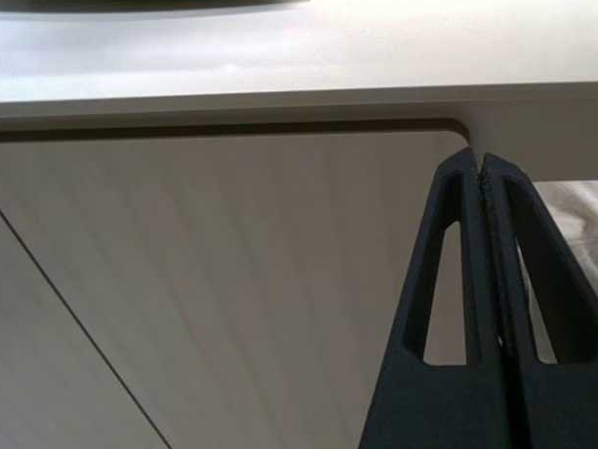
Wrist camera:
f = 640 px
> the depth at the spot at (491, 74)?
17.4 in
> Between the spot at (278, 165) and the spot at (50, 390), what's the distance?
19.9 in
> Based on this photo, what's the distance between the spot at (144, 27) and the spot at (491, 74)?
11.9 in
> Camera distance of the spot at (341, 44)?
19.8 in
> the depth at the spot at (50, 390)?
33.5 in
